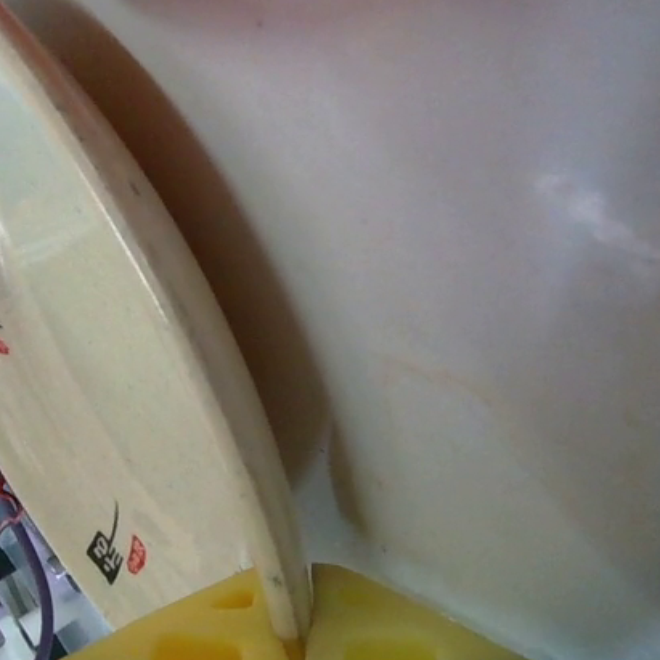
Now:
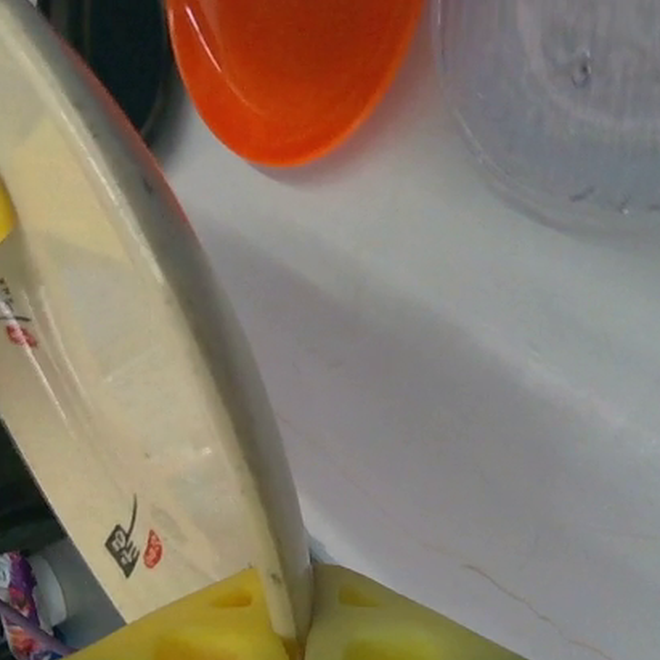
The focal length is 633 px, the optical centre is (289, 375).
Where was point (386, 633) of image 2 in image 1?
on the gripper
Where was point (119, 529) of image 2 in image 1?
moved
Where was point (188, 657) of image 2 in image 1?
on the gripper
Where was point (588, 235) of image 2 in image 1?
out of view
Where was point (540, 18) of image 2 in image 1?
out of view
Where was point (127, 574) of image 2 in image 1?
moved
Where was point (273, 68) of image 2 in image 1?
out of view
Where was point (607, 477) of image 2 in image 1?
out of view
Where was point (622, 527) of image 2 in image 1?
out of view
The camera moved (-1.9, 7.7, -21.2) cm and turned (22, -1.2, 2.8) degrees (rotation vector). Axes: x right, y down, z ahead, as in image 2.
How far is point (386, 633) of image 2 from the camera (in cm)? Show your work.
In image 1: it moves with the camera, so can't triangulate
Estimated depth ≈ 7.1 cm
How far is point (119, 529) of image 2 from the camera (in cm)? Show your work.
In image 1: it moved, so can't triangulate
Estimated depth ≈ 16.3 cm
